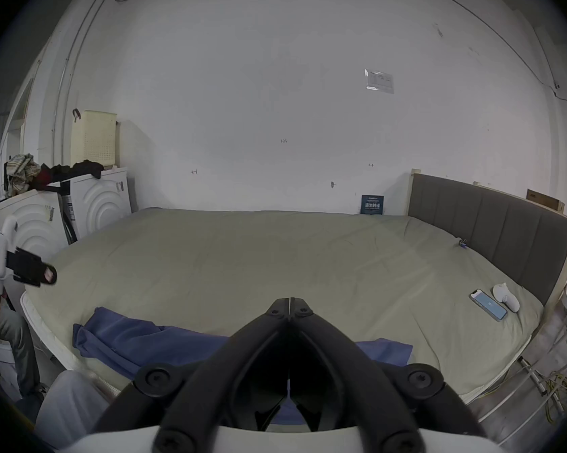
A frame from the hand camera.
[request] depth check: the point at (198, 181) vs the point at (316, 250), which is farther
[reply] The point at (198, 181).
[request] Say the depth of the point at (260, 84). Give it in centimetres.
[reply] 104.3 cm.
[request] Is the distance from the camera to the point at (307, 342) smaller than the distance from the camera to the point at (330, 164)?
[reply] Yes.
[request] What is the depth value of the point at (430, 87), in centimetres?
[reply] 93.1 cm.
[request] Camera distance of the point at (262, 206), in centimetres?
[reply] 131.5 cm.
